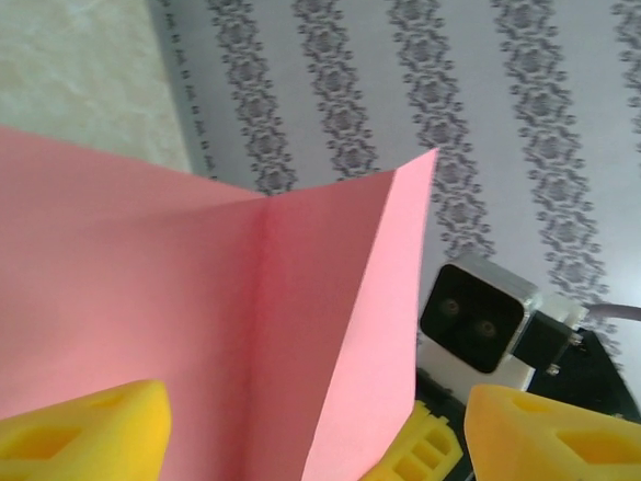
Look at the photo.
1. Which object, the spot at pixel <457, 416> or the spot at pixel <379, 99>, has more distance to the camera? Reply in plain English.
My answer is the spot at pixel <379, 99>.
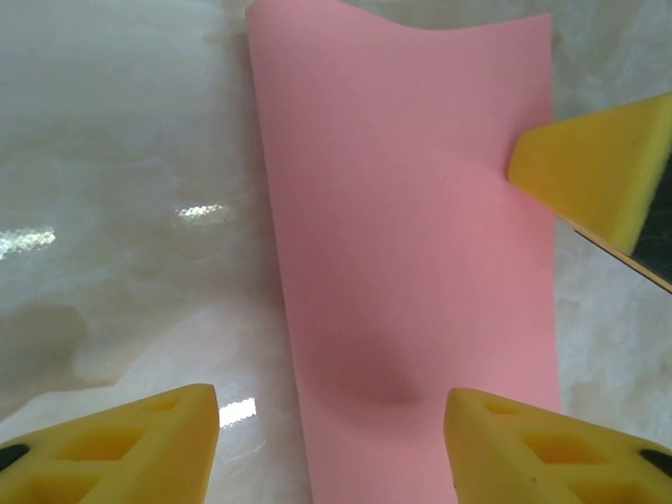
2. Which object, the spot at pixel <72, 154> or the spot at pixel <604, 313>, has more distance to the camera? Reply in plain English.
My answer is the spot at pixel <604, 313>.
